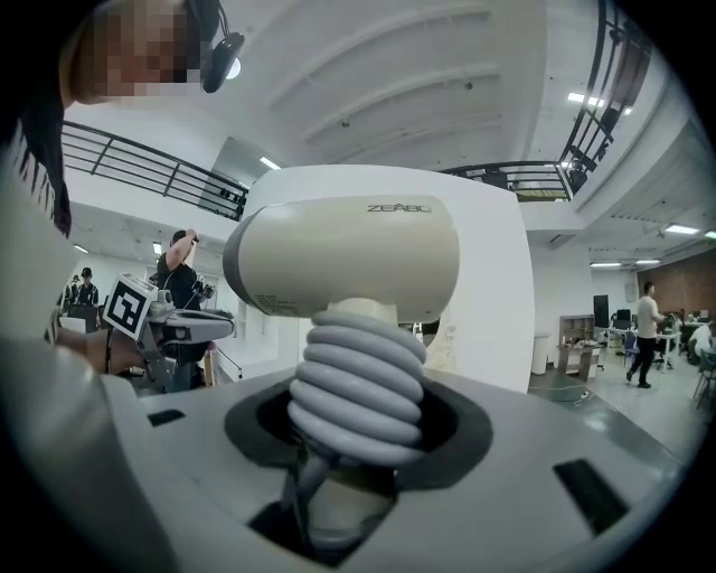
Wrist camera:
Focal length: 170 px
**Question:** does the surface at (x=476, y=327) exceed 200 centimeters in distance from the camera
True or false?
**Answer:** False.

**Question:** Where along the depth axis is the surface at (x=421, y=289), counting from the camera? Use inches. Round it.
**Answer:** 3 inches.

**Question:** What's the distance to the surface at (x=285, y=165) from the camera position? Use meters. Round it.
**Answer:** 3.66 meters.

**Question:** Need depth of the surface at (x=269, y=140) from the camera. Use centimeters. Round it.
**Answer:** 290 centimeters.

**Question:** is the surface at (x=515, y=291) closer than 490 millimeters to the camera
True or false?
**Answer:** False.

